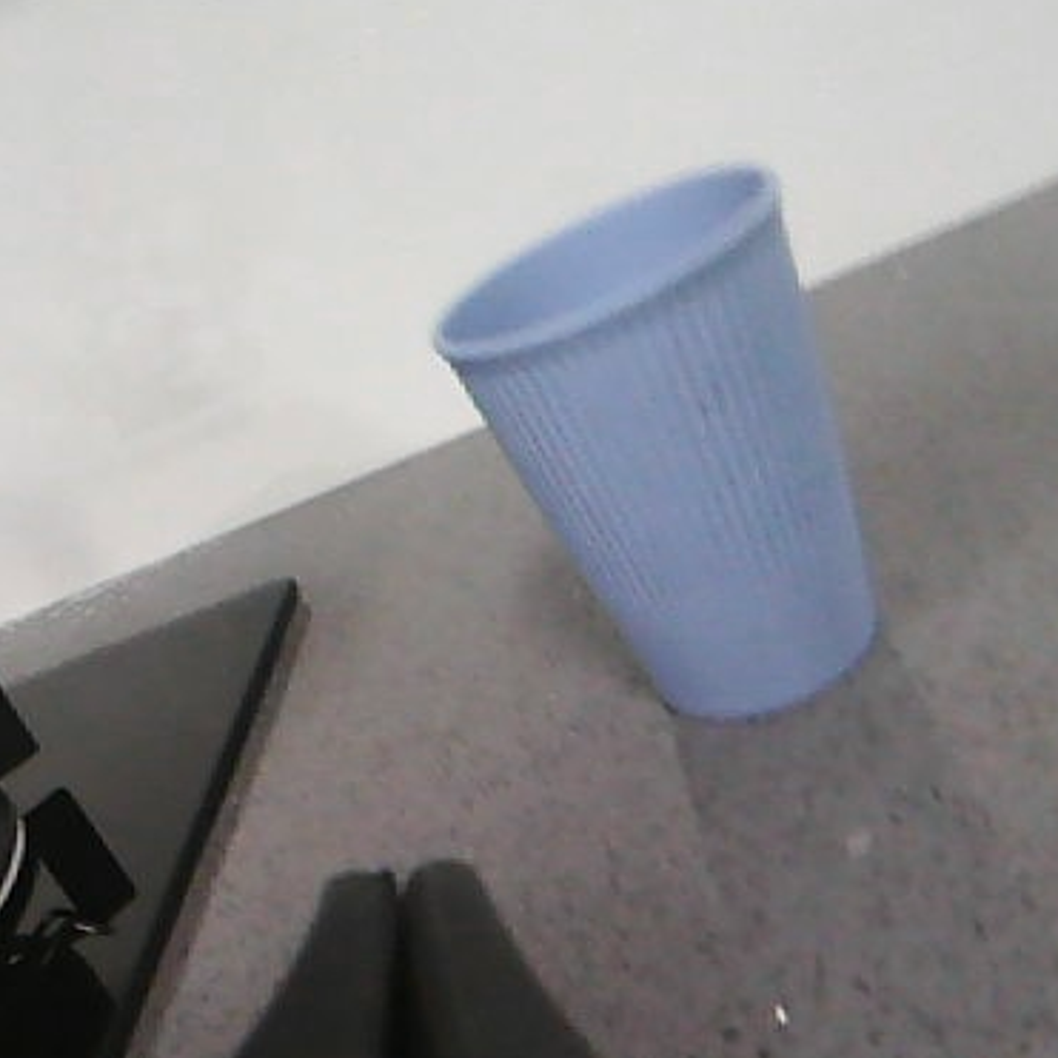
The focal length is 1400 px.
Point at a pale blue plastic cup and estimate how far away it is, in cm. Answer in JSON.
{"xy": [637, 357], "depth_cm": 27.6}
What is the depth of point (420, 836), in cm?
35.1
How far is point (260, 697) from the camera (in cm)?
46.6
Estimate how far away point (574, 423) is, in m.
0.29
